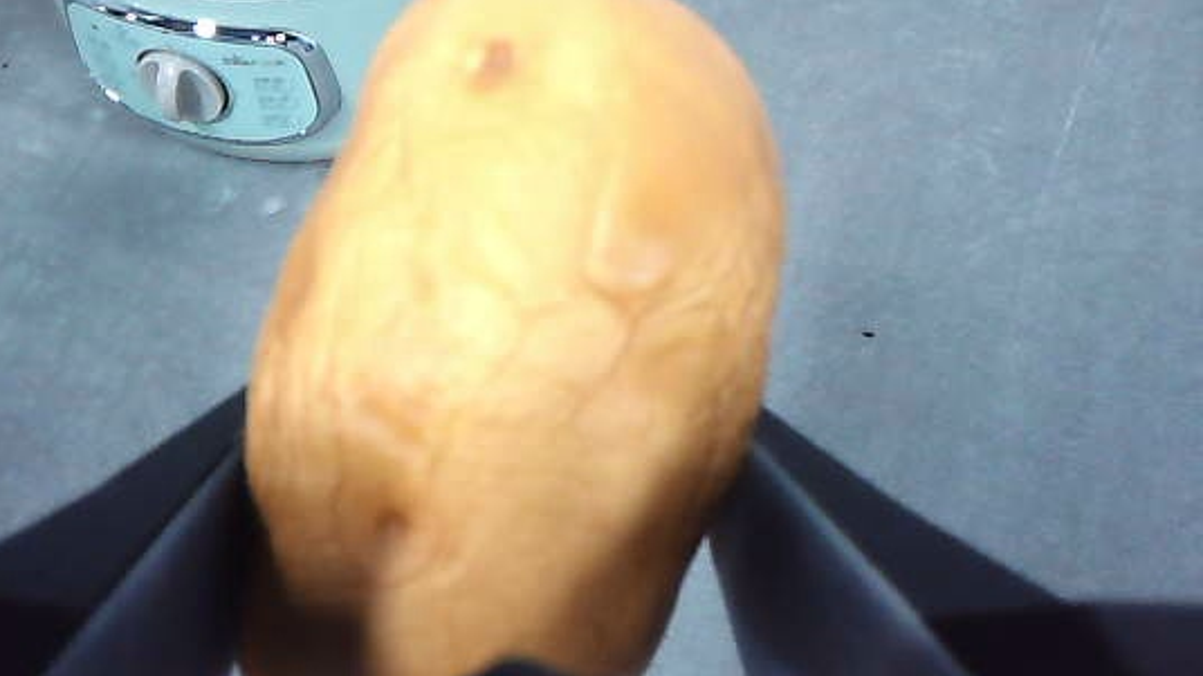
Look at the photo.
### I'd like to know the distance between the knob at x=187, y=93 and the potato at x=512, y=358.
~38.0 cm

### Quick one: the potato or the knob, which is farther out from the camera?
The knob

### need width of the knob
~3.8 cm

